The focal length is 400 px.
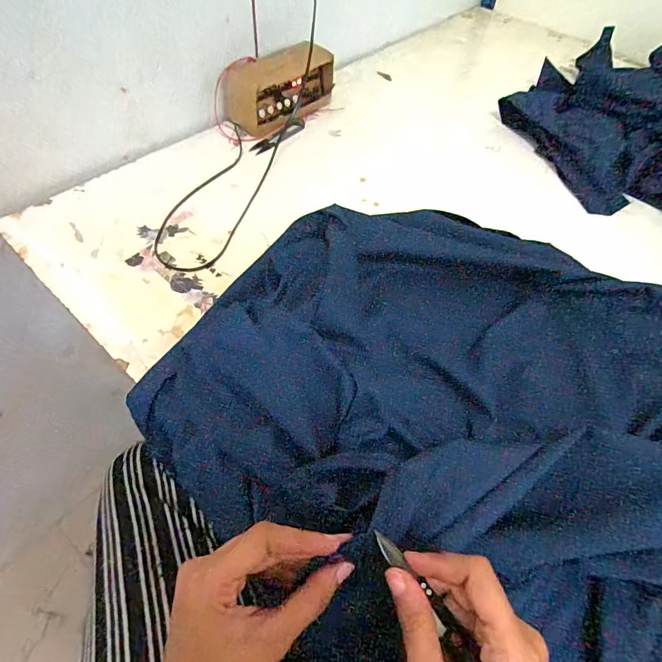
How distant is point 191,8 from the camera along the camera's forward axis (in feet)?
1.76

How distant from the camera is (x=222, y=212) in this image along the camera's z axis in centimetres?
54.7

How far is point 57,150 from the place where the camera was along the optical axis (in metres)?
0.54

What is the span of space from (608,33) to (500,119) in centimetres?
40.3

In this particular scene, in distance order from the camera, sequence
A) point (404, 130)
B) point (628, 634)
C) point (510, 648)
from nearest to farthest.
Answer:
1. point (510, 648)
2. point (628, 634)
3. point (404, 130)

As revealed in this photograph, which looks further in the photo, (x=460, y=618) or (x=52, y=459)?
(x=52, y=459)

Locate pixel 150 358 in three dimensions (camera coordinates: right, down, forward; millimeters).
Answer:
(-189, 29, 421)

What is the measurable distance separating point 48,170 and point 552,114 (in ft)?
2.59

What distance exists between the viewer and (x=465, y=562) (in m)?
0.23

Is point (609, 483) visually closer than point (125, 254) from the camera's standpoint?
Yes

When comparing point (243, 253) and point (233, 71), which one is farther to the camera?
point (233, 71)

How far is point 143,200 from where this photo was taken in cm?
53.8

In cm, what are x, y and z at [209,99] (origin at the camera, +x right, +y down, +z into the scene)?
(-18.7, -35.6, 61.8)

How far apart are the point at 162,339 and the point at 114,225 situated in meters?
0.19

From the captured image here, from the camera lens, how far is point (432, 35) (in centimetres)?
90.3

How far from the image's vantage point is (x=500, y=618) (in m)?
0.21

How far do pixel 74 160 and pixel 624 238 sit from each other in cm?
77.8

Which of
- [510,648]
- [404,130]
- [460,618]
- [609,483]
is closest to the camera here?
[510,648]

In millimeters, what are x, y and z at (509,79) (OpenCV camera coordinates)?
(361, -507, 811)

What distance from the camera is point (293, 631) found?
232 millimetres

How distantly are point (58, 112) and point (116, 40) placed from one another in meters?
0.12

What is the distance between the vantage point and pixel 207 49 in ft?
1.90

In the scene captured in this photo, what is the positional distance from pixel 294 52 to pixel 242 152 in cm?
20.2
